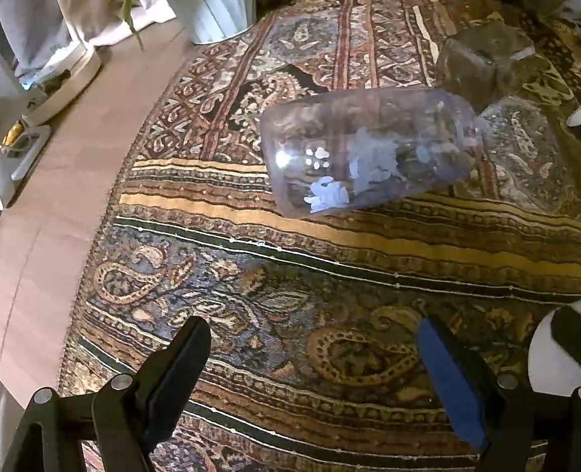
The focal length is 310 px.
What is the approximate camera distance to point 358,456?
13.0 cm

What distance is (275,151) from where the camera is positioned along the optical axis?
0.14 meters

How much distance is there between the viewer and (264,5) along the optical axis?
14.36 inches

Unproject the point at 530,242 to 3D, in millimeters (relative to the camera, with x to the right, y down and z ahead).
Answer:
(162, 4, 163)

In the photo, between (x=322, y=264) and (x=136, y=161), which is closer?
(x=322, y=264)

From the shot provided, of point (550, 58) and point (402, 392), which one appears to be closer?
point (402, 392)

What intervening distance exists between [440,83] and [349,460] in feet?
0.96

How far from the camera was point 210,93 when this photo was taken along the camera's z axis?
0.28 metres

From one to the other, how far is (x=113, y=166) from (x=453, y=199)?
29.7 cm

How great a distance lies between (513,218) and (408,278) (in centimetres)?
9.2

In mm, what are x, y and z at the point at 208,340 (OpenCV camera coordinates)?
(-31, 39, 108)

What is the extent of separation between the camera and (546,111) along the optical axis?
21.2cm

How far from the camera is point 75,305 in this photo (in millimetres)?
199

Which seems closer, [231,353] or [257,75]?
[231,353]

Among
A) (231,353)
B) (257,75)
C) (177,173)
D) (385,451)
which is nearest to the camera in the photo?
(385,451)

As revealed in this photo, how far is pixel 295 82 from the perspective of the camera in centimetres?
26.6

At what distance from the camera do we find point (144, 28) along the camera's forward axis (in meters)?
0.45

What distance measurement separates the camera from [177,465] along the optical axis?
0.14 meters

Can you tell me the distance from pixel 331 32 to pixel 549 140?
26.7 centimetres

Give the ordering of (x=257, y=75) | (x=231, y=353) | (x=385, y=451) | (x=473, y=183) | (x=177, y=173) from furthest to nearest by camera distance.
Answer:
(x=257, y=75)
(x=177, y=173)
(x=473, y=183)
(x=231, y=353)
(x=385, y=451)

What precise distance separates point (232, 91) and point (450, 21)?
311 mm

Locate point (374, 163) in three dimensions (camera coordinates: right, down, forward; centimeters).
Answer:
(4.1, -3.6, 14.4)

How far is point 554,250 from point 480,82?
13.9cm
